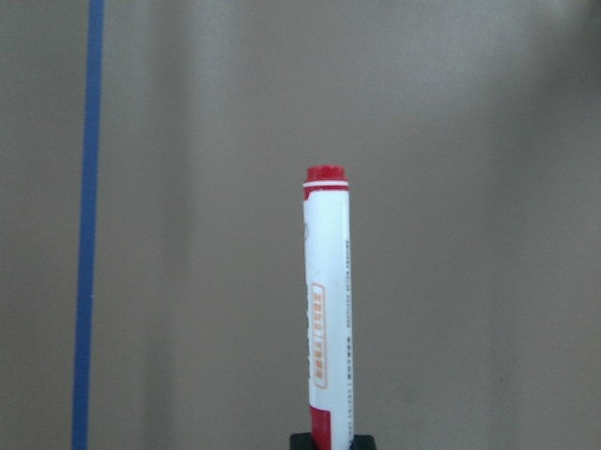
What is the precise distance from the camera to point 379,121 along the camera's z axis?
1.011 ft

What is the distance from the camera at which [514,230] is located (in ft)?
1.04

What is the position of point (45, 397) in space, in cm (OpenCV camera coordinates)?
(-16.5, 11.1, 28.0)

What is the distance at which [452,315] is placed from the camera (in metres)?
0.31

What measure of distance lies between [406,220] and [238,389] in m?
0.16

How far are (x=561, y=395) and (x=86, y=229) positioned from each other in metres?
0.35

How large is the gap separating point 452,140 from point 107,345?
0.905ft

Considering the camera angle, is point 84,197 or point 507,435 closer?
point 84,197

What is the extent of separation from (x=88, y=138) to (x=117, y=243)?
7.2 centimetres

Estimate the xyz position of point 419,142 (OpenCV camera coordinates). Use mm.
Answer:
(85, -60, 311)

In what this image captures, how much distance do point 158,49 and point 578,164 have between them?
0.31m

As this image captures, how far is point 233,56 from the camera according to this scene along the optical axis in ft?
0.98

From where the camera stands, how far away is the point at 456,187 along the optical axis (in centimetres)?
31.3

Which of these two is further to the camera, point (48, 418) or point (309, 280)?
point (48, 418)

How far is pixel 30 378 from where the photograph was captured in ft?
0.92

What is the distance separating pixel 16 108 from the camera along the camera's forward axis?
28.2cm

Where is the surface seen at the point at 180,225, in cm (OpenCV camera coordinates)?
(-8.0, -0.1, 29.3)

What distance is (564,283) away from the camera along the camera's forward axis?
1.048 ft

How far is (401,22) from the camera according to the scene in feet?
1.02

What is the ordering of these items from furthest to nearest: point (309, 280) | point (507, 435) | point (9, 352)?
point (507, 435)
point (9, 352)
point (309, 280)

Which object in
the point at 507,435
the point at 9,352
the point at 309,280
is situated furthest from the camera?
the point at 507,435

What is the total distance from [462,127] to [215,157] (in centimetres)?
17.7
